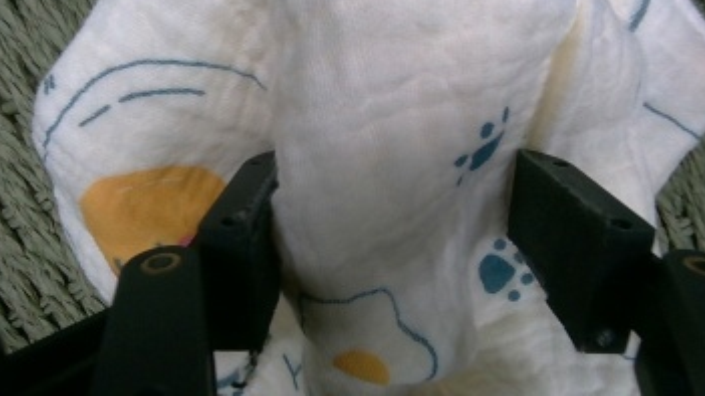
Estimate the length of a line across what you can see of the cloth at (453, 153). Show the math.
Real size ≈ 12.8 cm
Edges: (41, 153), (683, 153)
Size in pixels = 683 - 41 = 642 px
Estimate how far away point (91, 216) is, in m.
0.08
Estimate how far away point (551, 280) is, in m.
0.08
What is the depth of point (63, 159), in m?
0.08
